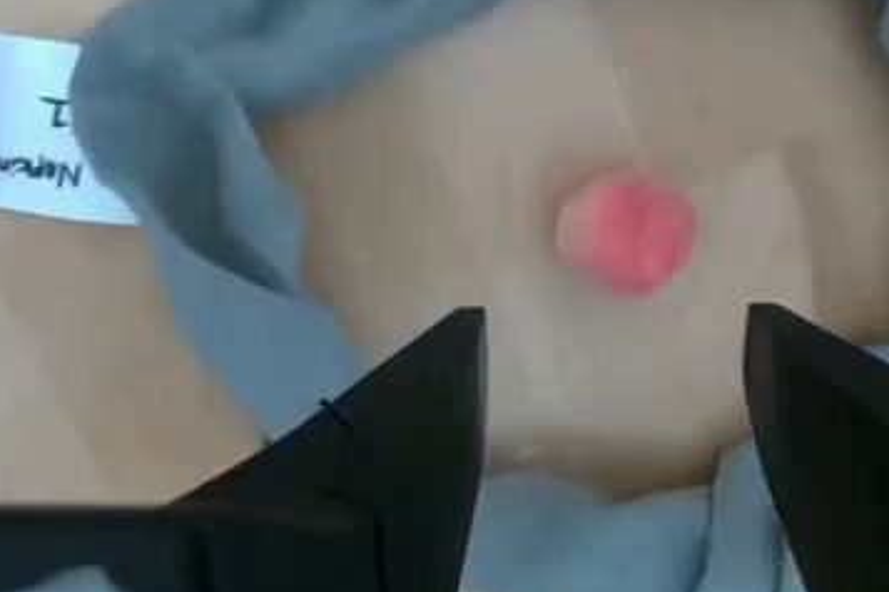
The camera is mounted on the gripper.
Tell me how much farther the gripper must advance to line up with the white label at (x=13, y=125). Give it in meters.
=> 0.061 meters
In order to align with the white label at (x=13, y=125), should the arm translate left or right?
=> left
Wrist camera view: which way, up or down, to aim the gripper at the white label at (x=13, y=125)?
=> up
